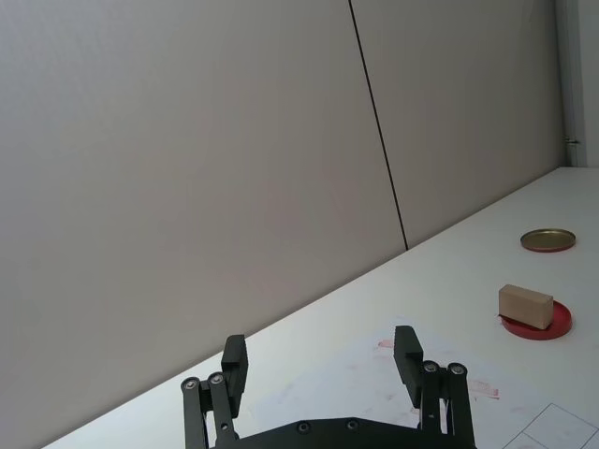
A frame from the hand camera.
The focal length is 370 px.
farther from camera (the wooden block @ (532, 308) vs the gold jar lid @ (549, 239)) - the gold jar lid
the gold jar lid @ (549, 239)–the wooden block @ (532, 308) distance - 22 centimeters
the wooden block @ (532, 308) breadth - 3 centimeters
